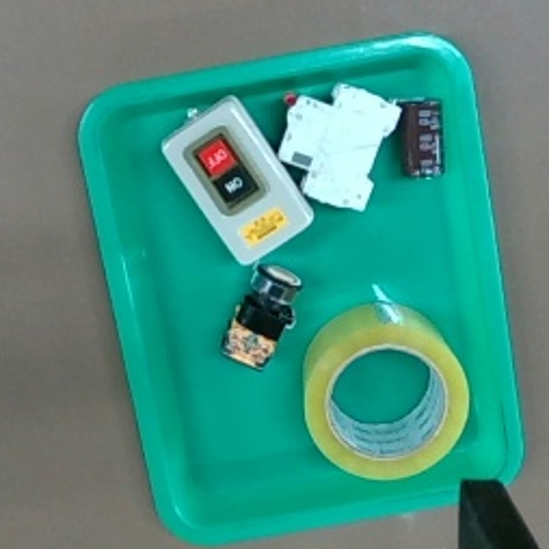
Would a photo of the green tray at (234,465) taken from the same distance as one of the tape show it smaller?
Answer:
no
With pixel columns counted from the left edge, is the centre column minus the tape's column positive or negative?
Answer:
negative
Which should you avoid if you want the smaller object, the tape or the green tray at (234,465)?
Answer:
the green tray
